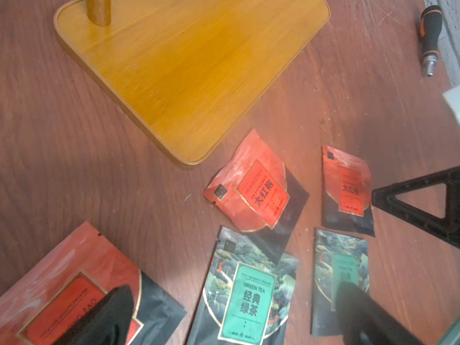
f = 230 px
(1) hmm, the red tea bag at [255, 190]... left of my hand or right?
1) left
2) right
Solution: 2)
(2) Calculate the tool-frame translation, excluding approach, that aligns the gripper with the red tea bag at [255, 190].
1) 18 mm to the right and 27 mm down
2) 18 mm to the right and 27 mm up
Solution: 1)
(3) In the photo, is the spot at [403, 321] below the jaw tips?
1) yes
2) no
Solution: 1)
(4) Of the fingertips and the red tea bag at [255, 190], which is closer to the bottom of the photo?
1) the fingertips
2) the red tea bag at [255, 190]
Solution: 1)
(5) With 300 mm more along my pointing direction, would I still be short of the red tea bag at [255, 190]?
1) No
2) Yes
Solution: 1)
